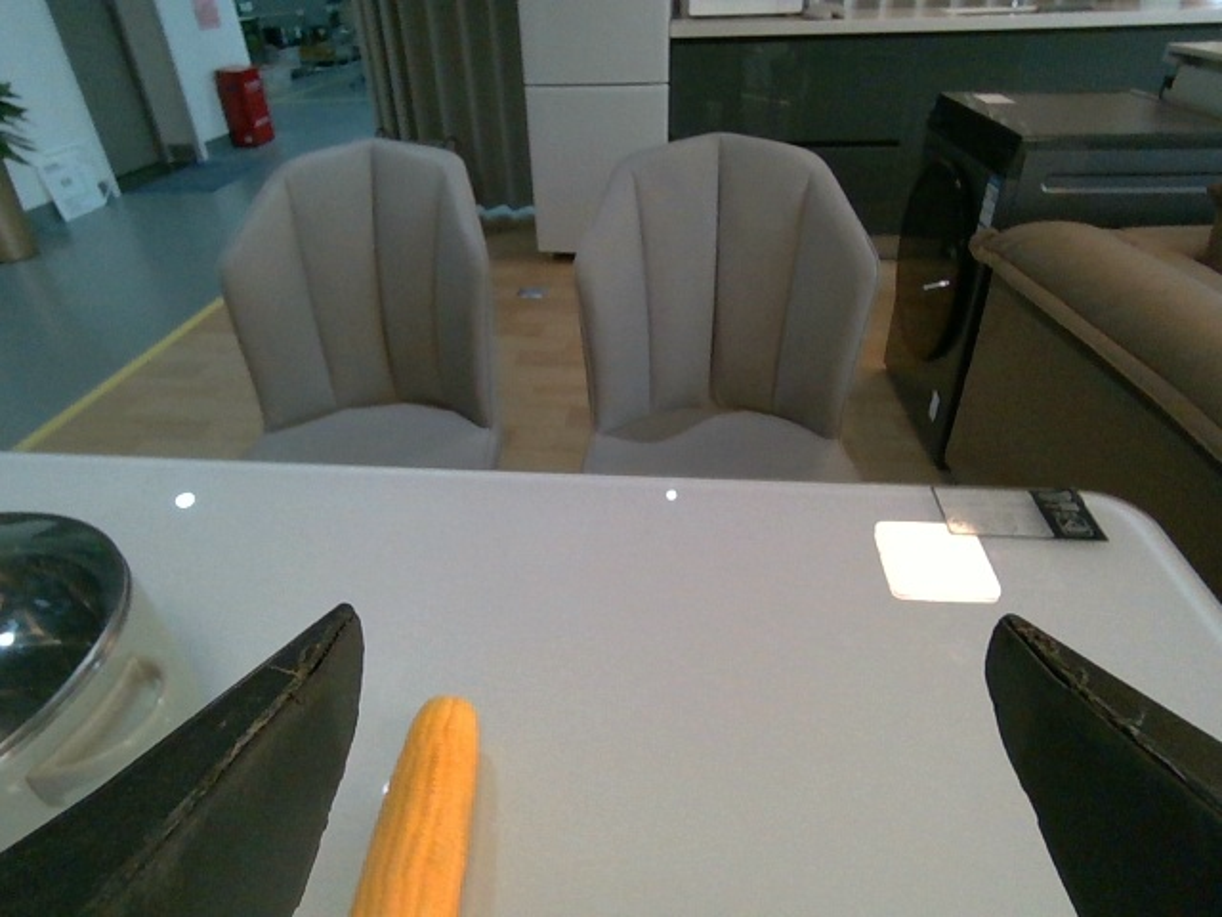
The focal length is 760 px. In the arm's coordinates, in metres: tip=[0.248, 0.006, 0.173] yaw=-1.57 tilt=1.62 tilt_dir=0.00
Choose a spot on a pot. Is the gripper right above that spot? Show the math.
Pot: pixel (96, 679)
Where the gripper would land: below the picture
Gap right in the picture ≈ -0.271 m
Gap up in the picture ≈ 0.206 m
Picture right, in the arm's axes = (cos(yaw), sin(yaw)) = (cos(-1.57), sin(-1.57)) = (0.001, -1.000)
Picture up, in the arm's axes = (-sin(yaw), cos(yaw)) = (1.000, 0.001)
Move = gap right × picture right + gap up × picture up = -0.271 × (0.001, -1.000) + 0.206 × (1.000, 0.001) = (0.206, 0.271) m
Target = tip + move = (0.248, 0.006) + (0.206, 0.271) = (0.454, 0.277) m
Length of the move = √(0.206² + 0.271²) = 0.340 m
Lined up (within 0.02 m)? 0.340 ≥ 0.02, so no
